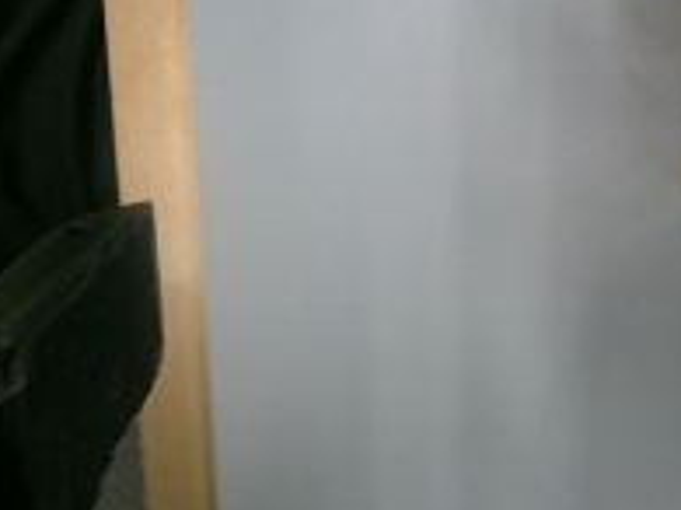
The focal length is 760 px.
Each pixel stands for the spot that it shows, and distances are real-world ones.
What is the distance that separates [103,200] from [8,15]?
0.081m

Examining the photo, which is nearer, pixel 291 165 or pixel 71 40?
pixel 291 165

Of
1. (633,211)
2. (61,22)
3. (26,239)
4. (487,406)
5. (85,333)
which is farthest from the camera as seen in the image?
(26,239)

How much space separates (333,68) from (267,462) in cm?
13.8

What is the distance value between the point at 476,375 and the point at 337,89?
0.345 feet

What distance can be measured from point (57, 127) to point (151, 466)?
0.142 meters

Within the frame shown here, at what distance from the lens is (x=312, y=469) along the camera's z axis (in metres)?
0.270

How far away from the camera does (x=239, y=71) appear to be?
9.54 inches

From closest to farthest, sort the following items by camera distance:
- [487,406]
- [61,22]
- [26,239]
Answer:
1. [487,406]
2. [61,22]
3. [26,239]

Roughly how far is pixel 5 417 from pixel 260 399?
205mm

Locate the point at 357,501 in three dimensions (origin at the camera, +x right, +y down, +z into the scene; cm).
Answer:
(0.7, 8.6, 27.1)

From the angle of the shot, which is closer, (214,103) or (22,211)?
(214,103)

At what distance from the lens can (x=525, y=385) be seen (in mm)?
253

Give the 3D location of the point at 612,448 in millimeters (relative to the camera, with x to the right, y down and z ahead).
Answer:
(92, 65, 254)

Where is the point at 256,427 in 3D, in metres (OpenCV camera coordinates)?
(-0.029, 0.060, 0.269)

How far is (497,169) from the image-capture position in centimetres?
23.9

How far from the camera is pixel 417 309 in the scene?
0.252m

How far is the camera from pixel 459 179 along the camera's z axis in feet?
0.791

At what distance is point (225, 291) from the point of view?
0.850ft

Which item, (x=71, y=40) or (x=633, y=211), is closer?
(x=633, y=211)

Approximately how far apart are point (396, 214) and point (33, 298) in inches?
7.10

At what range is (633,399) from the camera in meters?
0.250

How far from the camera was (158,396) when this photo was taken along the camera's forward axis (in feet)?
0.899
